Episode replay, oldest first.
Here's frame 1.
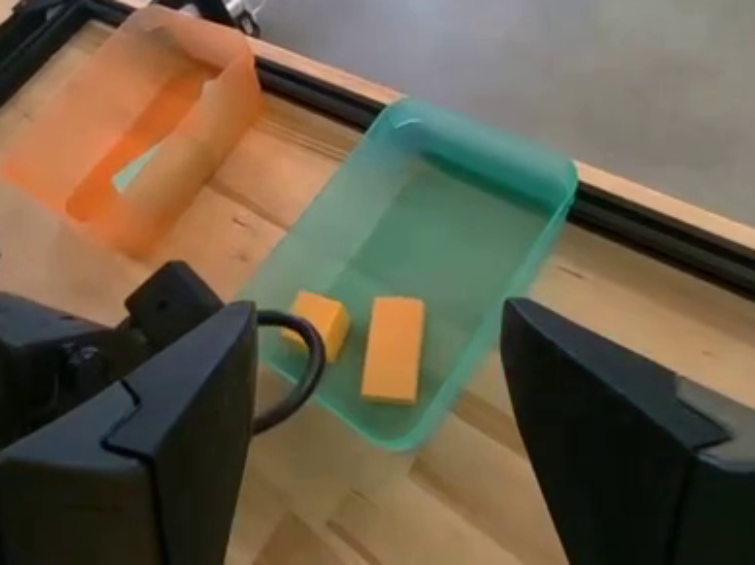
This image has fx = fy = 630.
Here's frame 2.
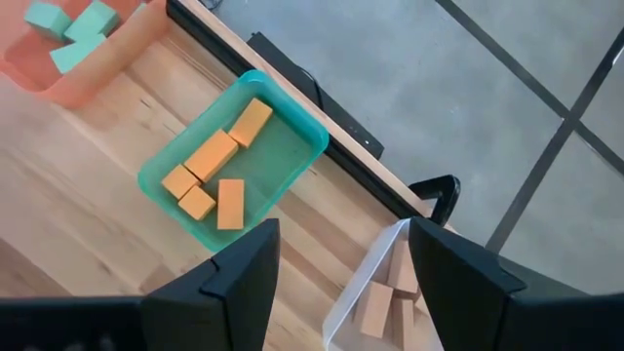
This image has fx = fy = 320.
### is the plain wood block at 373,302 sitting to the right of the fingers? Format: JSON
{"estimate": true}

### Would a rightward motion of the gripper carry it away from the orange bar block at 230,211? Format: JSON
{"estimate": true}

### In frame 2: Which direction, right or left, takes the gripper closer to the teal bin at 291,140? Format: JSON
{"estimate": "left"}

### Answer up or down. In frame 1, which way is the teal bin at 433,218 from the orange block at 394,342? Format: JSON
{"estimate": "up"}

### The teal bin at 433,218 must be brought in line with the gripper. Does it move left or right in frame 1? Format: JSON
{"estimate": "left"}

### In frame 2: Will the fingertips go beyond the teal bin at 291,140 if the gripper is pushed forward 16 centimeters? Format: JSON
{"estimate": false}

